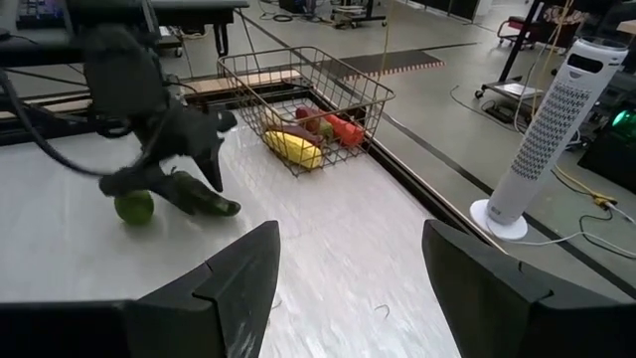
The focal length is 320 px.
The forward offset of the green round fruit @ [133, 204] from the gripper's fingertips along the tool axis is 28.7 cm.
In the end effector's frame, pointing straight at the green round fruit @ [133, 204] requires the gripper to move down.
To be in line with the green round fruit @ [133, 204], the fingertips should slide 26.0 cm left.
